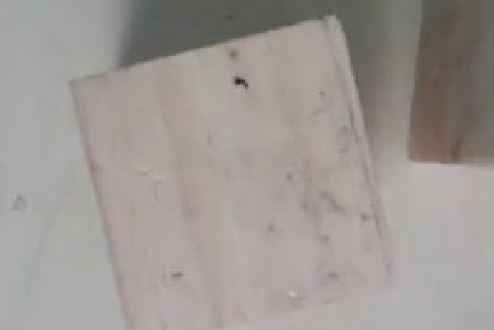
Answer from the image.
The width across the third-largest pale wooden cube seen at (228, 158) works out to 6 cm.
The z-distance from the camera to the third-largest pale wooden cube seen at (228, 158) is 17 cm.
